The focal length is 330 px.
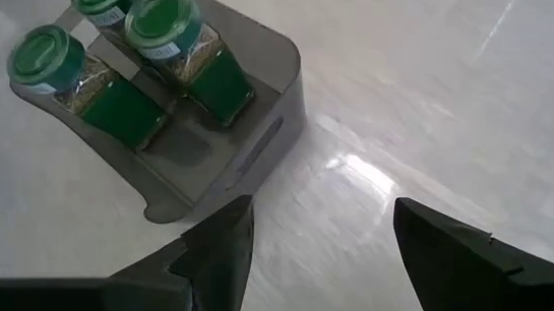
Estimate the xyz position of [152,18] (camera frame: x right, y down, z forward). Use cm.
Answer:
(-7.8, -8.6, 20.8)

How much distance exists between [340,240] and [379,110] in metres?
0.11

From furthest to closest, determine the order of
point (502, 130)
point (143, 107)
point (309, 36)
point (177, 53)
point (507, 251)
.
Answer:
point (309, 36)
point (143, 107)
point (502, 130)
point (177, 53)
point (507, 251)

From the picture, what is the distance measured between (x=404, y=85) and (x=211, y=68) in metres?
0.16

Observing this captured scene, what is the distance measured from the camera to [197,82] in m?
0.23

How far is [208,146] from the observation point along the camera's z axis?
0.29 meters

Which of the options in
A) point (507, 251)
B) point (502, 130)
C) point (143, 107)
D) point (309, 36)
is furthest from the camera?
point (309, 36)

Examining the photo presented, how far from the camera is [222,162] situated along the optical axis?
28.6 centimetres

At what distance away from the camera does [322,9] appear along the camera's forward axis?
1.038 feet

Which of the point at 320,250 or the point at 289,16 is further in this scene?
the point at 289,16

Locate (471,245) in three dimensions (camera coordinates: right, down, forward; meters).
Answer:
(0.041, 0.019, 0.068)

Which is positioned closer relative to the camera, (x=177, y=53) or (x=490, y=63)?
(x=177, y=53)

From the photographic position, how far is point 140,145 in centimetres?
30.3

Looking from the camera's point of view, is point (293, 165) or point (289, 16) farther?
point (289, 16)

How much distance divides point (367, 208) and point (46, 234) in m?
0.29

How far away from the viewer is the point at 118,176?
12.25 inches

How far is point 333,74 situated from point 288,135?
80 mm

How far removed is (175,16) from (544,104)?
27.0 centimetres

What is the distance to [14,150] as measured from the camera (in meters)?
0.35

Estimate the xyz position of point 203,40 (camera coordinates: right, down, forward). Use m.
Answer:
(-0.049, -0.077, 0.220)

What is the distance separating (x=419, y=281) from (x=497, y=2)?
0.29 m

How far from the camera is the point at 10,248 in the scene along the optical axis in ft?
1.03

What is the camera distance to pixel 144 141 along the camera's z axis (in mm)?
304
